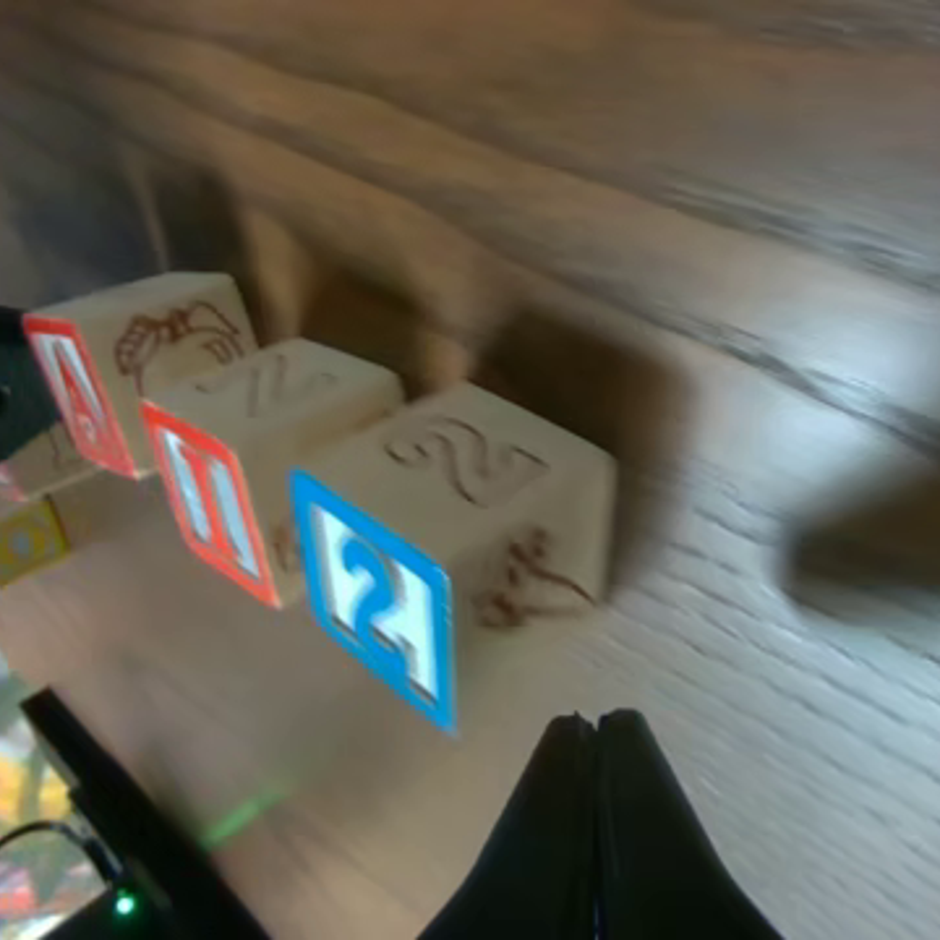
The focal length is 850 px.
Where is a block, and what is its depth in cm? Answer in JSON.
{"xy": [246, 419], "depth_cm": 12.1}
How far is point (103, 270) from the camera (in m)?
0.193
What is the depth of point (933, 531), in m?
0.084
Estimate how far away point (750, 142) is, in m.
0.079
